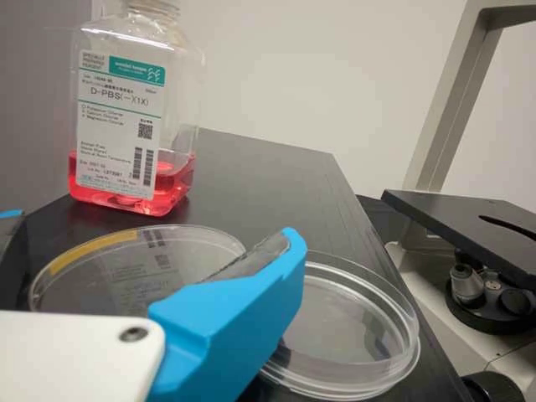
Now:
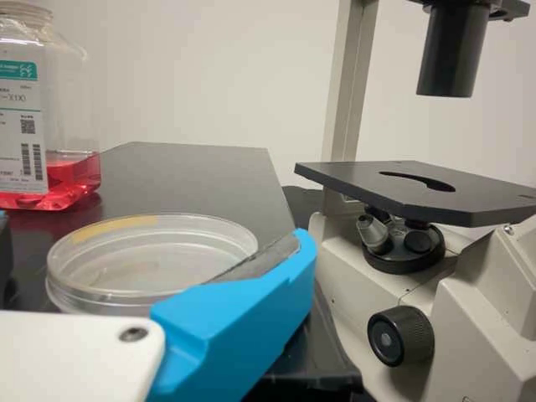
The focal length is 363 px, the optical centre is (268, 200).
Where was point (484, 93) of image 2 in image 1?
out of view
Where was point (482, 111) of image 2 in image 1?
out of view
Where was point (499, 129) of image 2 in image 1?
out of view
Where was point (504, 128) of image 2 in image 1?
out of view
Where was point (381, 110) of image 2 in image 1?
hidden
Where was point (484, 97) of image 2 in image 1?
out of view
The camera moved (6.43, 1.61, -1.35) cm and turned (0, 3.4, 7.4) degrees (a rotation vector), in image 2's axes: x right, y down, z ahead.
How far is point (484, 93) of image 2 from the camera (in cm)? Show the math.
Same point in image 1: out of view, so can't triangulate
Depth by eye ≈ 82.6 cm
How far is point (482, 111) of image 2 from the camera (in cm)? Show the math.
Same point in image 1: out of view, so can't triangulate
Depth by eye ≈ 83.7 cm
